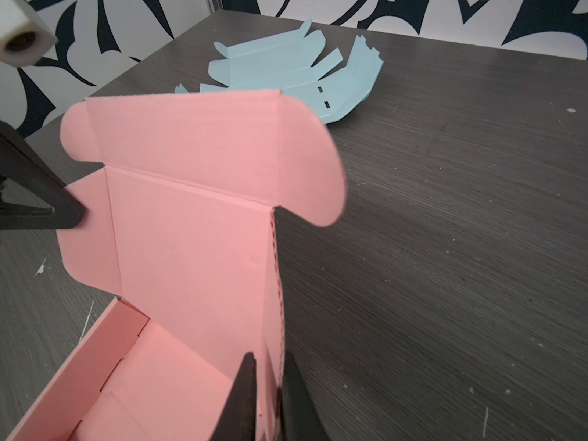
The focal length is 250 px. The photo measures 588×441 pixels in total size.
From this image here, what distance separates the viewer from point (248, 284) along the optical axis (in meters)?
0.115

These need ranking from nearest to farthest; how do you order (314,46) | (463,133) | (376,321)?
1. (376,321)
2. (463,133)
3. (314,46)

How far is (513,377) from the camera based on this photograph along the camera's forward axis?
6.97 inches

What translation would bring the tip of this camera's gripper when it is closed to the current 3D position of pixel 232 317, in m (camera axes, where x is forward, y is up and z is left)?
(0.035, 0.003, 0.025)

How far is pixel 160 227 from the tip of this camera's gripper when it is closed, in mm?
91

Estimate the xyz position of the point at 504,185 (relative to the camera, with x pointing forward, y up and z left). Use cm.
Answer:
(25.8, 3.1, -20.1)

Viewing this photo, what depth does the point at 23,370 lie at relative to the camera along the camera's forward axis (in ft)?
0.685

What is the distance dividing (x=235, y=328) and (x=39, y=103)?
2.189 feet

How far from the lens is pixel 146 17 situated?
1.828 ft

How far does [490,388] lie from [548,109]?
300 mm

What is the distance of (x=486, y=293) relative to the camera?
20.7 centimetres

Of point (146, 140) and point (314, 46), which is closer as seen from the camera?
point (146, 140)

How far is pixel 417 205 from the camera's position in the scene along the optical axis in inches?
10.11

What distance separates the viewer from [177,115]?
0.098 m

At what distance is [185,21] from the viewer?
62.5 cm

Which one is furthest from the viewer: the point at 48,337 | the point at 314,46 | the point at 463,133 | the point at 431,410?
the point at 314,46

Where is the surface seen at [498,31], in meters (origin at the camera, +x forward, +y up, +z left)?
(0.399, 0.261, -0.300)

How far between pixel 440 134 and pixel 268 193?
11.50 inches

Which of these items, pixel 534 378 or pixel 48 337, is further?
pixel 48 337

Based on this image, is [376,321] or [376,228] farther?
[376,228]

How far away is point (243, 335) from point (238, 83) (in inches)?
16.28

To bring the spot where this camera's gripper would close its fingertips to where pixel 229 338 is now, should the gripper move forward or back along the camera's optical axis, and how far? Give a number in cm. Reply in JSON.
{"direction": "forward", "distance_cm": 4.3}

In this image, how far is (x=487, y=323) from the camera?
196mm

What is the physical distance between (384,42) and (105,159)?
486 millimetres

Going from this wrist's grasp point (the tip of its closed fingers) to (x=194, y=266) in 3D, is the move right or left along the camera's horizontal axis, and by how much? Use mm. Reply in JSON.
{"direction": "left", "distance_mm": 47}

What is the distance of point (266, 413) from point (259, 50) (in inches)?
21.78

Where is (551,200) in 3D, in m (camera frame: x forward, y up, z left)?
(0.245, 0.016, -0.228)
